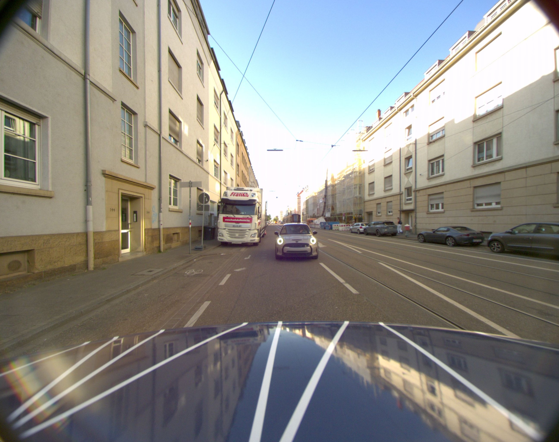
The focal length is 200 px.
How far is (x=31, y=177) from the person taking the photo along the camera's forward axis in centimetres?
447

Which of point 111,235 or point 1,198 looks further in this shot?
point 111,235

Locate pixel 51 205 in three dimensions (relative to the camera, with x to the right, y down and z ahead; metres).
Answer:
(-5.48, -0.42, 4.70)

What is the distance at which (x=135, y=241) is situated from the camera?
308 inches

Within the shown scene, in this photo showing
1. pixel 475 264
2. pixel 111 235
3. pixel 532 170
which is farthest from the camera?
pixel 532 170

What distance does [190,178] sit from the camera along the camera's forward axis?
12.6 metres

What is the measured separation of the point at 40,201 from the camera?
4401mm

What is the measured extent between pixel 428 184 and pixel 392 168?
6.23 m

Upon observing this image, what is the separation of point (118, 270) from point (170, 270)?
1.59 m

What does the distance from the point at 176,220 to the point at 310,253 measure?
7.81 m

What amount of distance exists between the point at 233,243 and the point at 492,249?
526 inches

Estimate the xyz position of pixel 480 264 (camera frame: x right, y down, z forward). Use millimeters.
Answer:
(7405, 1530, 7262)

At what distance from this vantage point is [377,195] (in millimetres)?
27474

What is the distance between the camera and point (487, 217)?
1343cm

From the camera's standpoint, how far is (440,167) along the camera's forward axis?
56.8ft

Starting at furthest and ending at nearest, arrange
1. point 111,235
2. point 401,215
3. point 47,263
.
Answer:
1. point 401,215
2. point 111,235
3. point 47,263

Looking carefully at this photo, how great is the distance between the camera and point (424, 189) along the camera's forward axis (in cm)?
1888

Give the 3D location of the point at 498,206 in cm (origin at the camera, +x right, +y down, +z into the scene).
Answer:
(1442, -108, 1302)

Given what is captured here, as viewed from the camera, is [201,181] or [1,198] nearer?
[1,198]

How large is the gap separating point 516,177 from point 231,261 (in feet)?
56.6

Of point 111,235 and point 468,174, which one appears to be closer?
point 111,235

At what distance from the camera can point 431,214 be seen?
18092 mm

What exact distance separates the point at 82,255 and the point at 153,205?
3.75 metres
